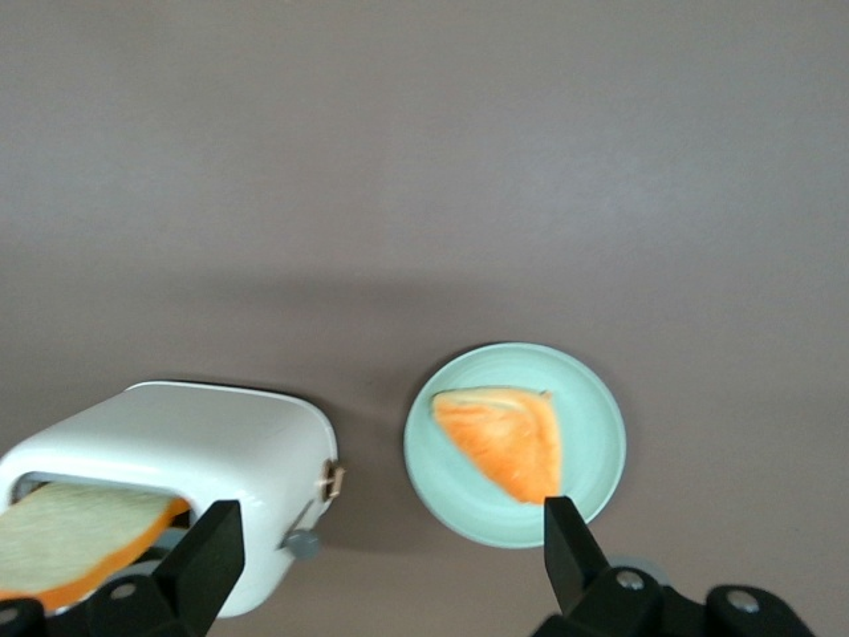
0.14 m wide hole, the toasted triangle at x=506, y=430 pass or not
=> Yes.
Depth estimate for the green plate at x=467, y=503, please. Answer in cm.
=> About 49.9 cm.
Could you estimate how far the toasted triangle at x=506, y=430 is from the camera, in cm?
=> Looks like 44.4 cm.
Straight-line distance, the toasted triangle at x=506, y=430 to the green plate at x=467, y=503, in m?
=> Best guess: 0.105 m.
